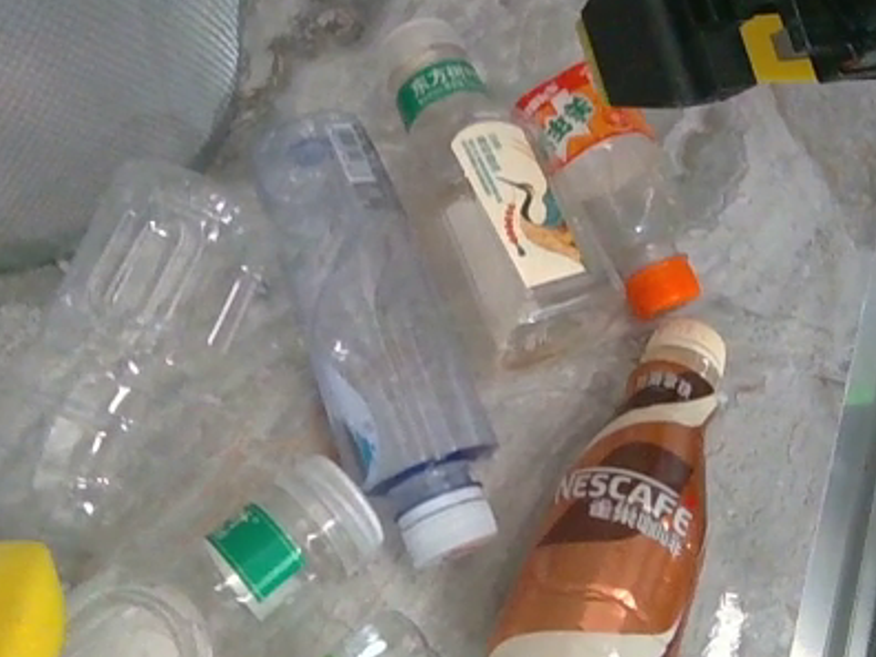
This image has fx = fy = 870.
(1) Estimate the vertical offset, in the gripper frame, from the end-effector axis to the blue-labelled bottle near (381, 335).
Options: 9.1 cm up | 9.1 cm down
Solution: 9.1 cm down
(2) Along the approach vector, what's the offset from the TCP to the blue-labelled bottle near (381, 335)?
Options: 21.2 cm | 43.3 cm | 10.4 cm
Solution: 21.2 cm
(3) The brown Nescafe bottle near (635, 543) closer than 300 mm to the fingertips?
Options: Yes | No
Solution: Yes
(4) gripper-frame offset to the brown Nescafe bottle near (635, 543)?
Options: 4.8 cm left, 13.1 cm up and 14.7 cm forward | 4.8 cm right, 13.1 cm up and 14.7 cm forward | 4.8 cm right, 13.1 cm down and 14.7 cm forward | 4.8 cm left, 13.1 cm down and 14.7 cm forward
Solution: 4.8 cm right, 13.1 cm down and 14.7 cm forward
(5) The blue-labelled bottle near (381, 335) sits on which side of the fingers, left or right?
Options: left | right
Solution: left
